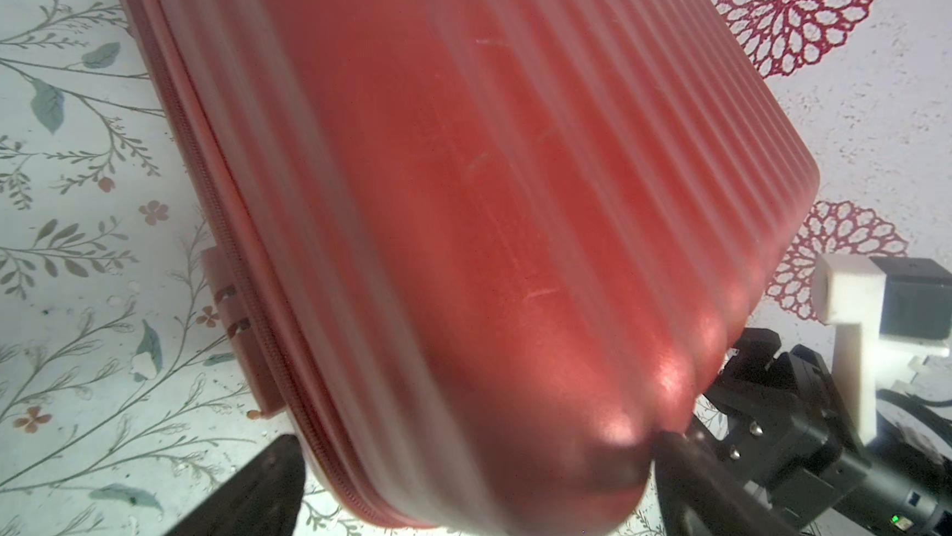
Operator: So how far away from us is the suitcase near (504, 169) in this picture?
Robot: roughly 9.0 centimetres
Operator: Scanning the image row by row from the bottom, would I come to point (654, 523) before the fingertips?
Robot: yes
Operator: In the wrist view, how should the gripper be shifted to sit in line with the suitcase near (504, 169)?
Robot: right by 0.4 centimetres and up by 6.2 centimetres
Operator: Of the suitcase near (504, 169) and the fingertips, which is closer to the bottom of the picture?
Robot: the fingertips
